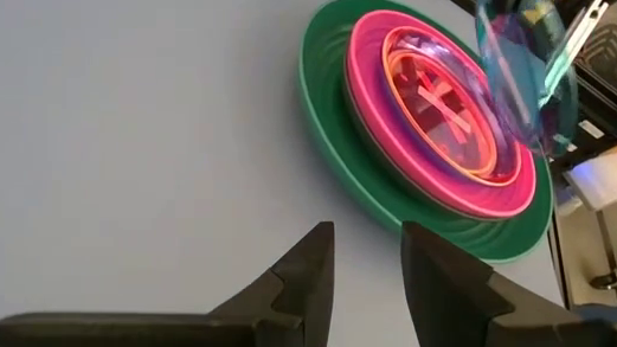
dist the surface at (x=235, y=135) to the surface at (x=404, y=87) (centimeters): 14
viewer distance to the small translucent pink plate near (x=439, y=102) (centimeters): 32
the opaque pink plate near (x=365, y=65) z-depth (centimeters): 27
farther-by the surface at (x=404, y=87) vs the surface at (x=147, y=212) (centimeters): 11
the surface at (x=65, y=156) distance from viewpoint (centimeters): 19
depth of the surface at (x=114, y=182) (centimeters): 19
